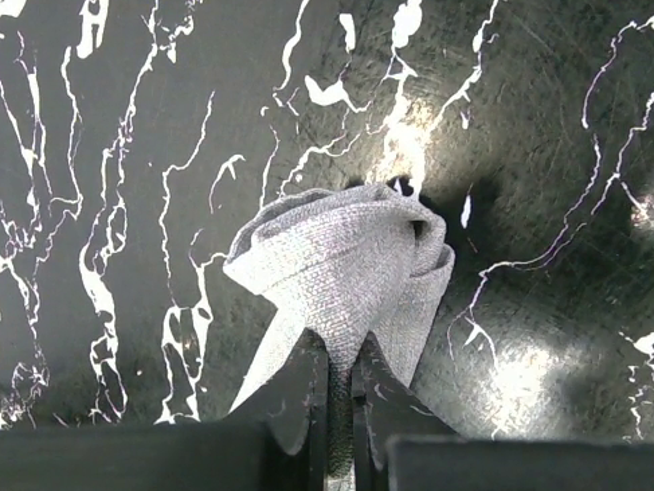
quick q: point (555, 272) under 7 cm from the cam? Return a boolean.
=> False
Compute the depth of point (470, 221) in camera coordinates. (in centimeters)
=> 16.7 cm
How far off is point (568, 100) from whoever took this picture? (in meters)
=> 0.147 m
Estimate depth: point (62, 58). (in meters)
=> 0.232 m
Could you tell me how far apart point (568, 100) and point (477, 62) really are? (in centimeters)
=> 2.9 cm
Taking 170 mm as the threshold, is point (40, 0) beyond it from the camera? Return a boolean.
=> True
